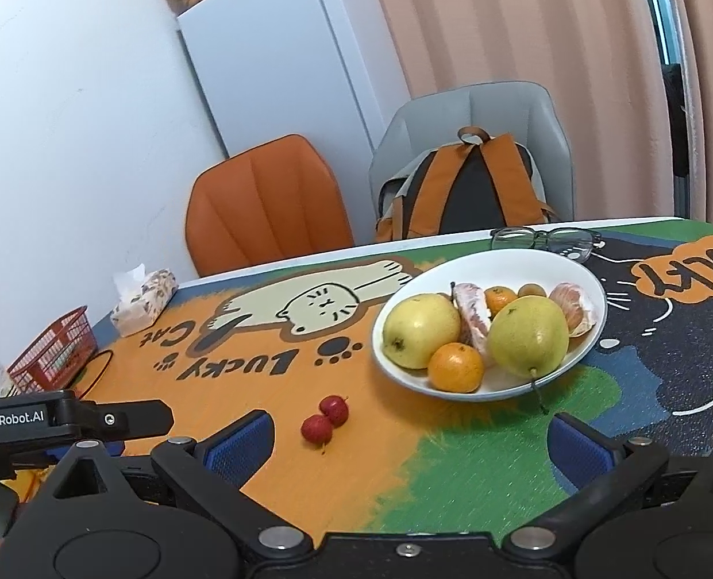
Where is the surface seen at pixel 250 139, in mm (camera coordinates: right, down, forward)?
(-345, -476, 1285)

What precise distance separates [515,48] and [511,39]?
38 mm

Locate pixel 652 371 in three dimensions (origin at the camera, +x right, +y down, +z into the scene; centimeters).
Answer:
(23.0, 6.3, 27.3)

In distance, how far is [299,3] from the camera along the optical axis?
1009mm

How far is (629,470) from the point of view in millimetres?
67

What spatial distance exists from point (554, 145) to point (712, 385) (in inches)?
24.50

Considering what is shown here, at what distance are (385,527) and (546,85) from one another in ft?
5.003

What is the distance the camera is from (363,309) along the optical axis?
19.95 inches

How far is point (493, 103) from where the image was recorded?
2.764 ft

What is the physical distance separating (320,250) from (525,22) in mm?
1070

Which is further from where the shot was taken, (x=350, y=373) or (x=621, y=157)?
(x=621, y=157)

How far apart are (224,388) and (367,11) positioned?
1236mm

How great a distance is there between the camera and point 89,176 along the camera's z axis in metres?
0.916

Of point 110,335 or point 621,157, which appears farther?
point 621,157

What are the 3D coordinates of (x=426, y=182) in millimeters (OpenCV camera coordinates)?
(138, -218, 849)

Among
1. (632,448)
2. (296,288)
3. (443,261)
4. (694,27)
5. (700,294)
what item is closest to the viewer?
(632,448)

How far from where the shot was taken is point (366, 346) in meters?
0.442

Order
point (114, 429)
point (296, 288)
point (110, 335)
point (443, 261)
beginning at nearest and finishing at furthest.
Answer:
1. point (114, 429)
2. point (443, 261)
3. point (296, 288)
4. point (110, 335)

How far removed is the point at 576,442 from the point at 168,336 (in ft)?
2.183

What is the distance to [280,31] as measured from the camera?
1069 mm

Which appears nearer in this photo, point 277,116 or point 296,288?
point 296,288

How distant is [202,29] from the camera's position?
1.114m

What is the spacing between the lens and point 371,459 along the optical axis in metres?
0.312
